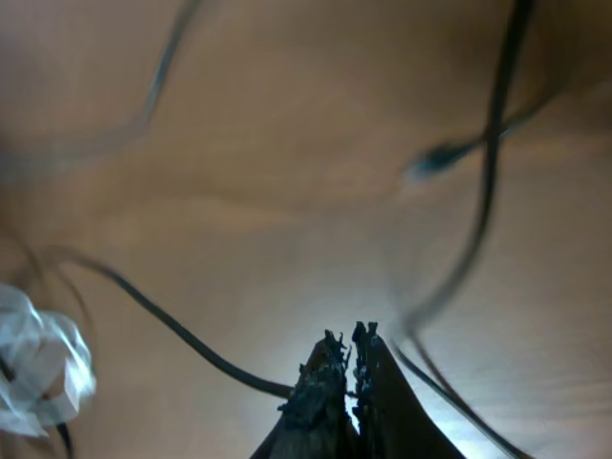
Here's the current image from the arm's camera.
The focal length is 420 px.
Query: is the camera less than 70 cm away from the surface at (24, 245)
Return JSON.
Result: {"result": true}
